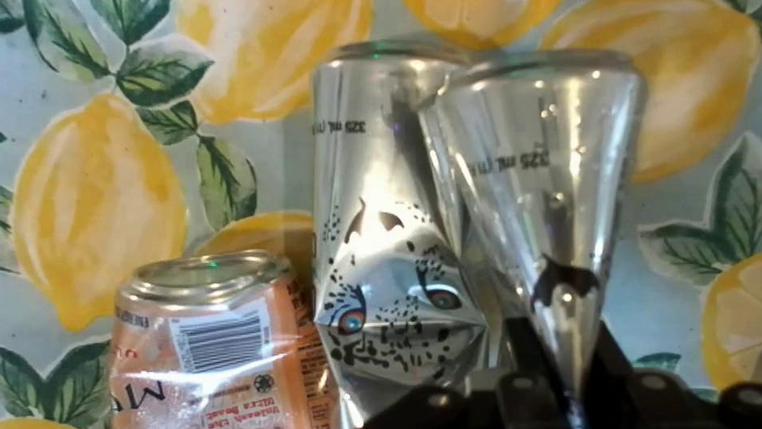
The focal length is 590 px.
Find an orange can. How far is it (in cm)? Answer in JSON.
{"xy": [235, 326], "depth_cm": 19.7}
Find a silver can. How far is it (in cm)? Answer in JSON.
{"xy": [400, 320], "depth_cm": 19.4}
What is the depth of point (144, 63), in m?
0.226
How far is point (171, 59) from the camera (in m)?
0.225
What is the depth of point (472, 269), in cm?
19.1
